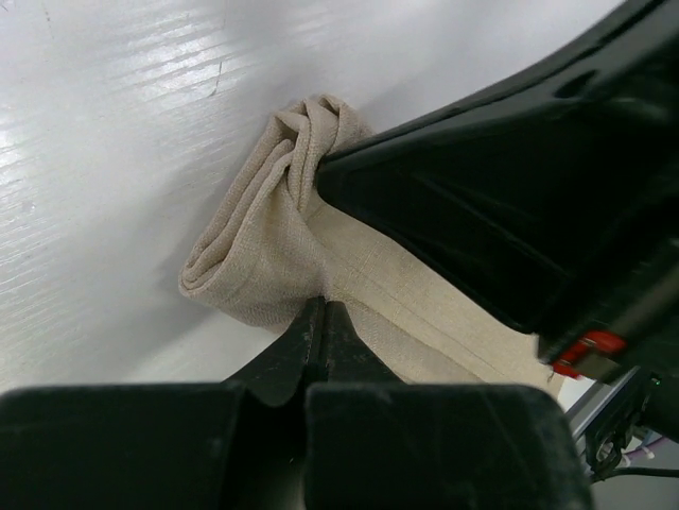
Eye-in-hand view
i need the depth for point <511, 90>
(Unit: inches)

roughly 4.0 inches

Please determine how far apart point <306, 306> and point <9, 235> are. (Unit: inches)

roughly 3.6 inches

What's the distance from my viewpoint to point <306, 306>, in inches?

roughly 5.2 inches

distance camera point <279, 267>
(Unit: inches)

roughly 5.6 inches

